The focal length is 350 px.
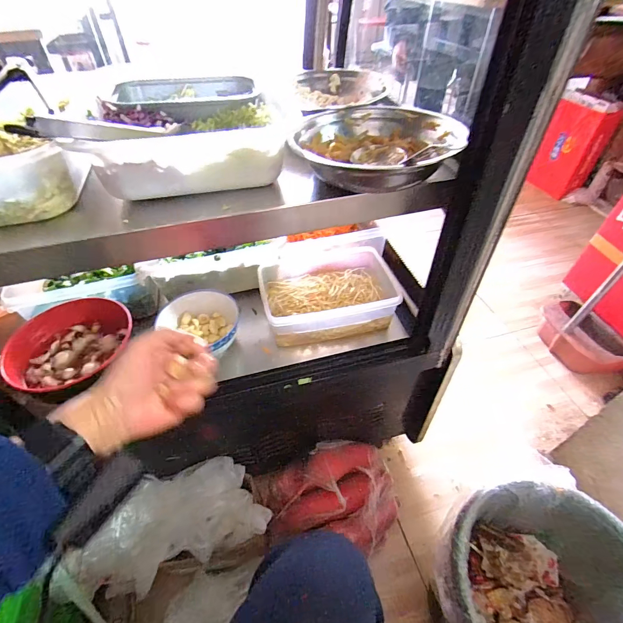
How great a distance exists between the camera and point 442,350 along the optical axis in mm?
570

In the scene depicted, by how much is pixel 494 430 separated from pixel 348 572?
39.42 inches

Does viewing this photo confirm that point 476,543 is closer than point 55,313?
No

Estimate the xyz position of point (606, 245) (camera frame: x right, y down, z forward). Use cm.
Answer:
(79.9, -18.0, 95.9)

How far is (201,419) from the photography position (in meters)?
0.673

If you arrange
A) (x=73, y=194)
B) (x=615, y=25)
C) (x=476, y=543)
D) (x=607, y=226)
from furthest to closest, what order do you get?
(x=615, y=25), (x=607, y=226), (x=476, y=543), (x=73, y=194)

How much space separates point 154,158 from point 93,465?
0.953 feet

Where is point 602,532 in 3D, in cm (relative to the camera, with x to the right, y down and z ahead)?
(41.9, 31.8, 50.9)

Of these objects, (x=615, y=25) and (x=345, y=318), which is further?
(x=615, y=25)

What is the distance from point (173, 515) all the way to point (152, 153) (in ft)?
1.903

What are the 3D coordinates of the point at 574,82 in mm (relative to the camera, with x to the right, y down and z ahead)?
(1187, -1035, 1594)

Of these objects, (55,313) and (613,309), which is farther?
(613,309)

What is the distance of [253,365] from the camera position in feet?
2.154

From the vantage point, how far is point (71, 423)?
29.2cm

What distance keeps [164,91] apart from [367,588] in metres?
0.733

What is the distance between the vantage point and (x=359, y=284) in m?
0.653

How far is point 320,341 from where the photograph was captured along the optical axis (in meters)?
0.592

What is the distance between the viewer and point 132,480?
0.288 meters

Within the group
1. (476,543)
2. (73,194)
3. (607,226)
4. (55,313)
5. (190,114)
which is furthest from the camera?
(607,226)

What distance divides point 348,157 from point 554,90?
21.6cm

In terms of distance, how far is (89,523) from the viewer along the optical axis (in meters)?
0.266

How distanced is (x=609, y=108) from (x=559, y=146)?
212 mm

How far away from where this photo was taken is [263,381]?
2.322ft
